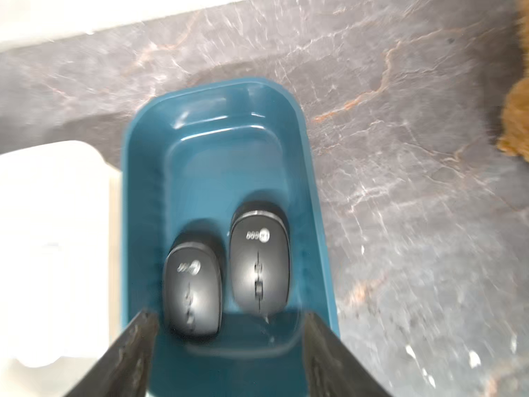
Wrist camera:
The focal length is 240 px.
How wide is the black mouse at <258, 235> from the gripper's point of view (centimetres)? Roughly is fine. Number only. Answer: 5
